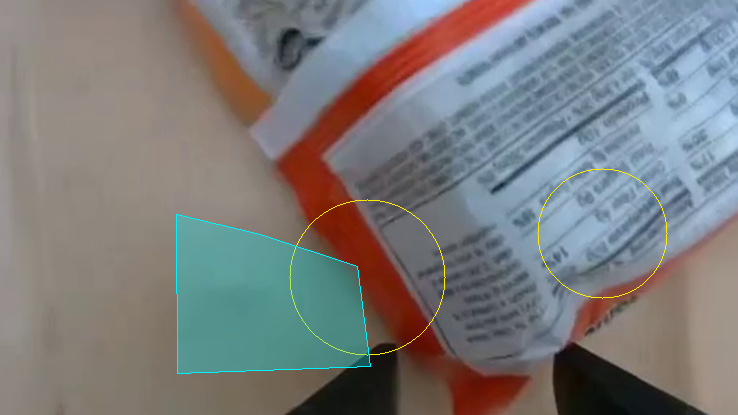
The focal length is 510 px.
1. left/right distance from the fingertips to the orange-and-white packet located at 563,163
0.4 inches right
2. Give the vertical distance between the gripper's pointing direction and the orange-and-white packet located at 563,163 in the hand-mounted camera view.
1.7 inches up
